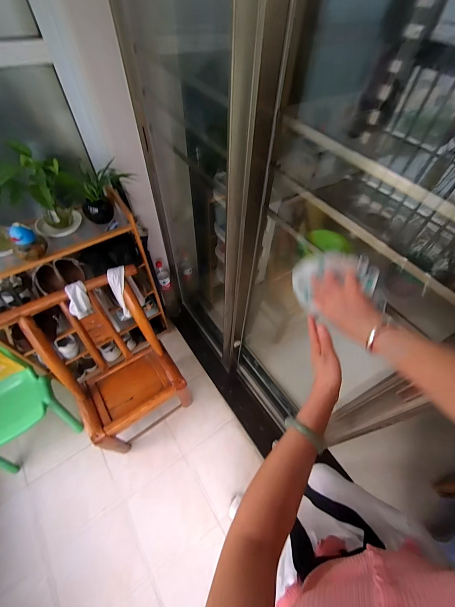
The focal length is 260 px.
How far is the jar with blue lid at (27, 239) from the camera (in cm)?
80.7
